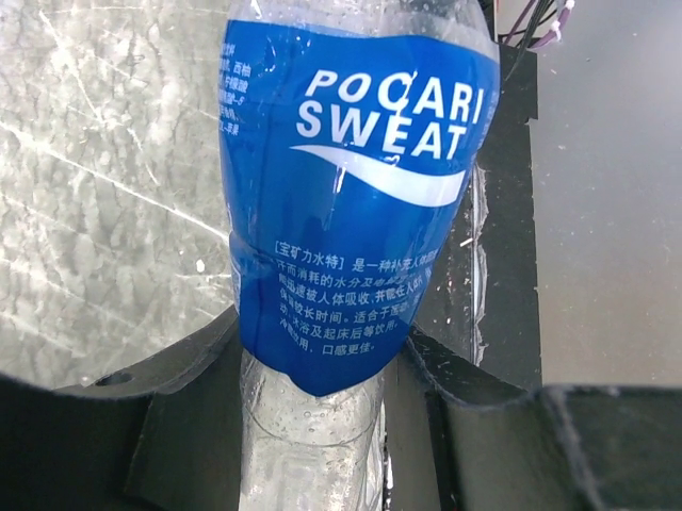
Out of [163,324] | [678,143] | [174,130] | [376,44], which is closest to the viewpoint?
[376,44]

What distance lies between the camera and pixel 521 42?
368 millimetres

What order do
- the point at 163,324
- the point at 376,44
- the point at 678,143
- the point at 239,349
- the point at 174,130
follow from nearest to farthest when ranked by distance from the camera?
the point at 376,44, the point at 239,349, the point at 163,324, the point at 174,130, the point at 678,143

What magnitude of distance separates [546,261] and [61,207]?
35.3 centimetres

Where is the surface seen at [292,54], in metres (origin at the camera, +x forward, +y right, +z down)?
(0.069, -0.008, -0.034)

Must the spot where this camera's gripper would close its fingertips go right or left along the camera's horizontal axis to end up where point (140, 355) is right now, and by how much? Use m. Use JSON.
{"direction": "left", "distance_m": 0.120}

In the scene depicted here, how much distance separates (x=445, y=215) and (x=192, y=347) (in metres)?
0.07

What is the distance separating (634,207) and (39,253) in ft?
1.51

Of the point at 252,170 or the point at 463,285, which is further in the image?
the point at 463,285

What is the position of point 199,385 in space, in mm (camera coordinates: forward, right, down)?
(75, -25, 23)

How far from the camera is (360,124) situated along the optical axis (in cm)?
6.8

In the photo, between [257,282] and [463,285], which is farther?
[463,285]

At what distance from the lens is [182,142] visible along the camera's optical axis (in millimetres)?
294

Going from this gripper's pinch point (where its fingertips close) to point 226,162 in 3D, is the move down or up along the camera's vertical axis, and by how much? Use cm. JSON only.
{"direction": "up", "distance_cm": 3.6}

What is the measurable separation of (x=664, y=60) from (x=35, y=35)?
53.8cm

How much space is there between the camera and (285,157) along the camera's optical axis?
0.07 m

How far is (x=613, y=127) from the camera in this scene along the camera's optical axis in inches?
14.58

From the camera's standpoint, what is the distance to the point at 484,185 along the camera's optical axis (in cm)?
33.0

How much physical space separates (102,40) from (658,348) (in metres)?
0.49

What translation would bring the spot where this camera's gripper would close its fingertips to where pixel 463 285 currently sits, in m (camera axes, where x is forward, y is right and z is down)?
(0.164, 0.099, 0.003)

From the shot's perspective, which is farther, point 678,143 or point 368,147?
point 678,143

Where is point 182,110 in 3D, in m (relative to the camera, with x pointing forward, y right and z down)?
(0.298, -0.113, -0.107)

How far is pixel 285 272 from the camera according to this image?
3.13 inches

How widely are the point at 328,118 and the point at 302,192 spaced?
13 mm

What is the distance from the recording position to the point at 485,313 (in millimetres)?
311

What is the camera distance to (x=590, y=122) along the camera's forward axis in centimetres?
36.6

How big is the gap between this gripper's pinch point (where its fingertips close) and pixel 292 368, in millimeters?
62
